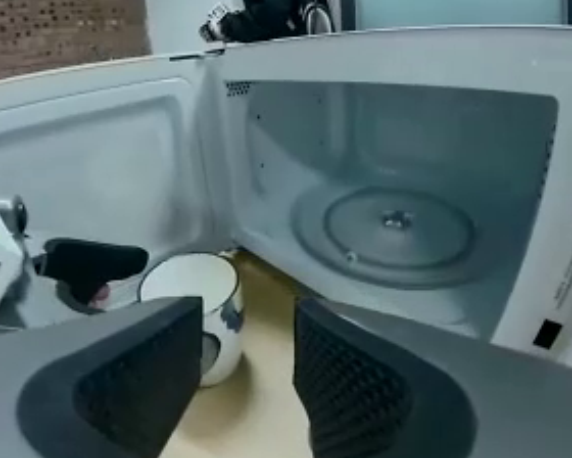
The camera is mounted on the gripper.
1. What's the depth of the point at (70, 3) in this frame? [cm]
183.8 cm from the camera.
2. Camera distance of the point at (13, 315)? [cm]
That's 10.7 cm.
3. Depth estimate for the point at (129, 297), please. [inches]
Roughly 12.1 in from the viewpoint.
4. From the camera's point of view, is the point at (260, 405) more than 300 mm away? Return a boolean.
False
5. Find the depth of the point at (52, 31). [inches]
That's 71.7 in.
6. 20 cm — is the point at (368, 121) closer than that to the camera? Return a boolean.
False
